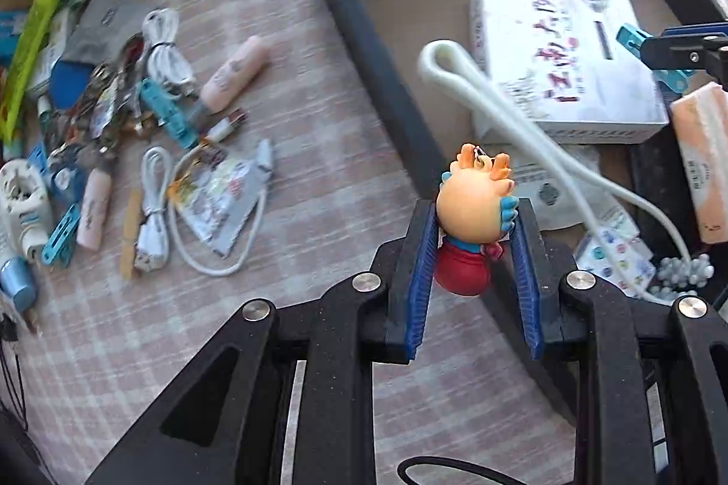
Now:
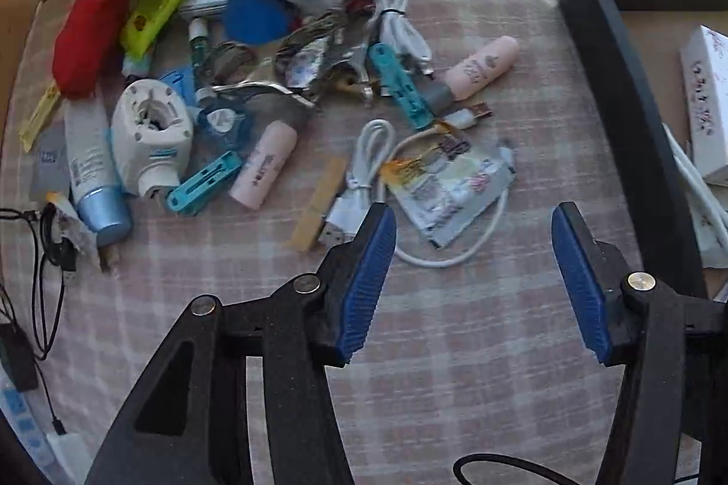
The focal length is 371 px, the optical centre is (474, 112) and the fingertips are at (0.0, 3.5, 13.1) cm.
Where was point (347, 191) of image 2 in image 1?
[146, 218]
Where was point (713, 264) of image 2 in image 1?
[549, 224]
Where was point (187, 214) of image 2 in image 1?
[62, 266]
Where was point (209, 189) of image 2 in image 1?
[66, 240]
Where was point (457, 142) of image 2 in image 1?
[213, 153]
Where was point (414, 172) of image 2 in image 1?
[188, 188]
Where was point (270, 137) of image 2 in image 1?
[91, 185]
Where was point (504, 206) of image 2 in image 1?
[264, 206]
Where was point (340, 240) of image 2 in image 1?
[149, 262]
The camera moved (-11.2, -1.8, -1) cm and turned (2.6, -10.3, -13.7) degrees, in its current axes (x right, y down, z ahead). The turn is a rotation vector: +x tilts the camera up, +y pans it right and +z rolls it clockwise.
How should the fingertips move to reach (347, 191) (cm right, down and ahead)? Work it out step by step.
Same point in image 1: (146, 218)
Lens distortion: too large to triangulate
Estimated depth ≈ 19.8 cm
Right of the camera ≈ -7.2 cm
Down from the camera ≈ 4.5 cm
Offset = (right, down, depth) - fingertips = (-7.2, 4.5, 19.8) - (0.0, 3.5, 13.1) = (-7.2, 1.0, 6.7) cm
Would the fingertips close on that exact spot? no
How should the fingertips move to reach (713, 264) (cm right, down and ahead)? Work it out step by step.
Same point in image 1: (549, 224)
Lens distortion: too large to triangulate
Estimated depth ≈ 21.3 cm
Right of the camera ≈ 17.5 cm
Down from the camera ≈ 11.0 cm
Offset = (right, down, depth) - fingertips = (17.5, 11.0, 21.3) - (0.0, 3.5, 13.1) = (17.5, 7.5, 8.2) cm
Would the fingertips close on that exact spot? no
